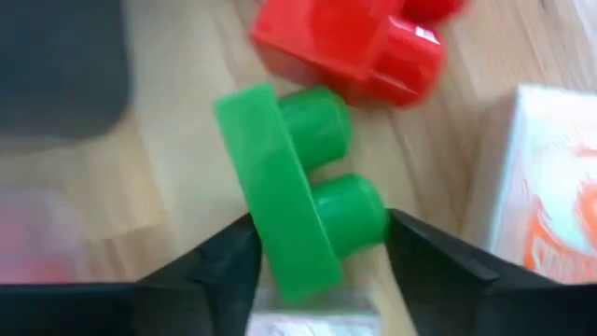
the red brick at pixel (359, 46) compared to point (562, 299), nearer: point (562, 299)
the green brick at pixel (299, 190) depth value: 83 mm
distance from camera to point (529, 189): 93 mm
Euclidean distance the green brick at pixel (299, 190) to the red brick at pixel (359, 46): 44 mm
